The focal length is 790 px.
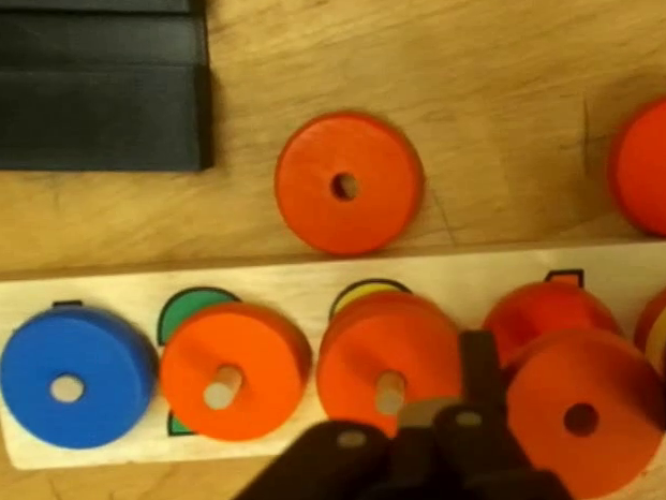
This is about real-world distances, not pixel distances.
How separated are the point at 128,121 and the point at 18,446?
0.095 meters

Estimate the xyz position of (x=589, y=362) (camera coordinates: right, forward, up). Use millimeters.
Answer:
(53, 156, -23)

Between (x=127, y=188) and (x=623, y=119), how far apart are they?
5.23 inches

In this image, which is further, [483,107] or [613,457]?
[483,107]

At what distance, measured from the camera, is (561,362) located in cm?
15.7

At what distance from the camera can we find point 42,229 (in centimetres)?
22.5

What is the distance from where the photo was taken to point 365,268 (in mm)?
202

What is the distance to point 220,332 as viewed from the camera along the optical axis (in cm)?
20.0

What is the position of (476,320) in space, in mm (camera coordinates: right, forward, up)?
(37, 201, -18)

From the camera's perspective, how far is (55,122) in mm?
204

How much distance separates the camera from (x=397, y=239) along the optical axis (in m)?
0.213

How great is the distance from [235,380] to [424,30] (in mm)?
100

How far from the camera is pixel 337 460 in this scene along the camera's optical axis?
0.368 ft

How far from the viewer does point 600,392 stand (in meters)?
0.156

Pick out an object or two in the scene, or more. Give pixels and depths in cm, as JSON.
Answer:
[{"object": "neighbour disc", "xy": [381, 355], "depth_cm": 19.1}, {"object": "board", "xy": [450, 279], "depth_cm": 20.0}, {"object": "red disc", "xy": [542, 311], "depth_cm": 18.6}]

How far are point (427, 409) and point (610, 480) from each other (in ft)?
0.155

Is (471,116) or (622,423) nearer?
(622,423)
